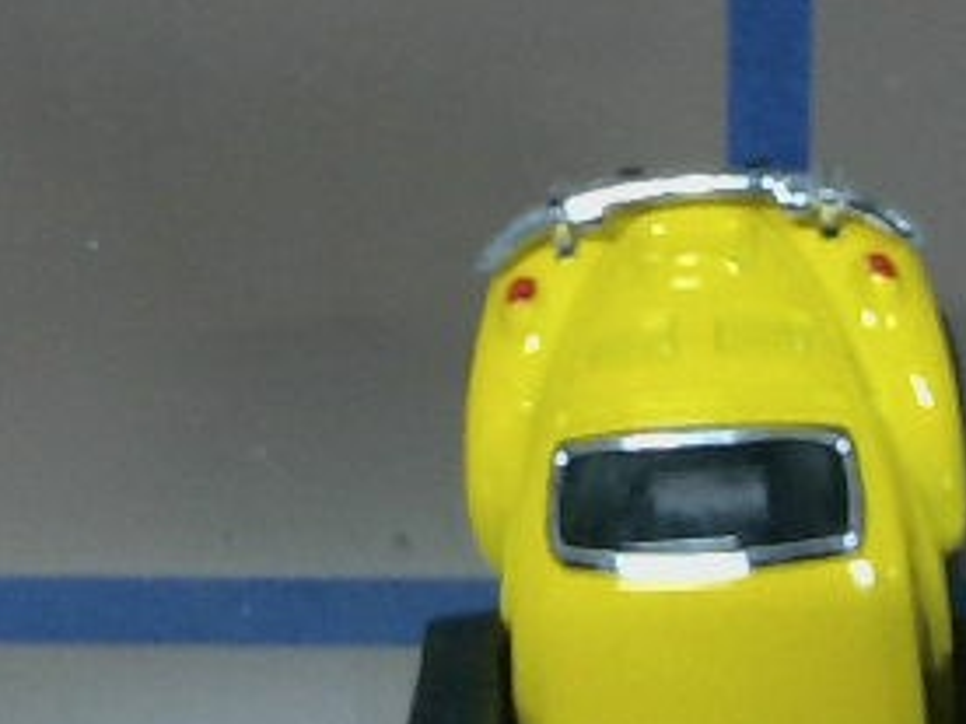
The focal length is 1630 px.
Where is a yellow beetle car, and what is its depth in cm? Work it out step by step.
Pixel: (715, 459)
Endpoints: (502, 583), (943, 563)
Apparent size = √((943 − 502)² + (583 − 563)²) = 441 px
Real size ≈ 4.0 cm
Depth = focal length × real size / apparent size = 1630 × 4.0 / 441 = 14.8 cm
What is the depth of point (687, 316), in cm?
15.0
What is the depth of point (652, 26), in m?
0.192
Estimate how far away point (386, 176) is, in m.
0.198
